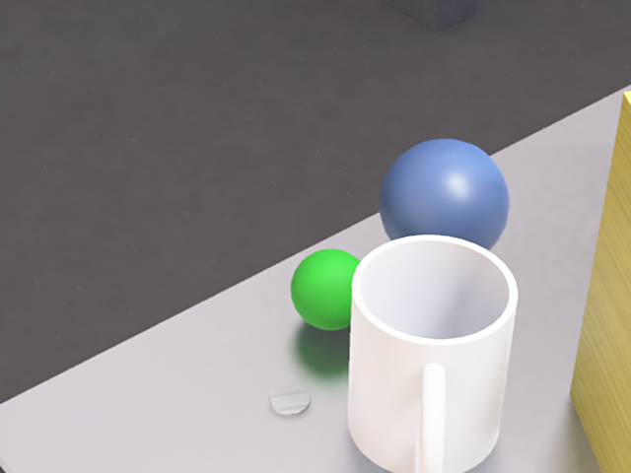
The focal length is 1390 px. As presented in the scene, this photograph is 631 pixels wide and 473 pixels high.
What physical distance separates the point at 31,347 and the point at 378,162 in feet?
2.095

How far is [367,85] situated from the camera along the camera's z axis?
235.3 centimetres

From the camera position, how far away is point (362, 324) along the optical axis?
579 mm

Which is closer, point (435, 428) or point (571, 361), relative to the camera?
point (435, 428)

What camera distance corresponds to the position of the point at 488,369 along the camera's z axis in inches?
22.87

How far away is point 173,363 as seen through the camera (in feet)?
2.189

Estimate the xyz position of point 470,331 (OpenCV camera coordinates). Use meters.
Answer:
(0.071, 0.044, 0.637)

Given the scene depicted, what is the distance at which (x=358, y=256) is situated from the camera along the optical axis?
28.73 inches

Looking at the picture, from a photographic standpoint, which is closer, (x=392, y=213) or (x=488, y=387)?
(x=488, y=387)

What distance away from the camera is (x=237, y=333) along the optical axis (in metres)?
0.684

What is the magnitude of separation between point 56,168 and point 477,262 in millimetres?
1629

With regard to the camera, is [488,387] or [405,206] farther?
[405,206]

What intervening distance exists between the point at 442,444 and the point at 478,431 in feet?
0.183

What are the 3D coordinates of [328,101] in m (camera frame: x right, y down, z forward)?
(0.022, -0.224, 2.313)

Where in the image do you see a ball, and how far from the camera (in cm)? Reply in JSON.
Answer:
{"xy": [445, 194], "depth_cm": 67.8}

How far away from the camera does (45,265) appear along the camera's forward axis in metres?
1.984

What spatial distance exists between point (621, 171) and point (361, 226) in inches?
8.56

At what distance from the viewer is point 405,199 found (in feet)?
2.248
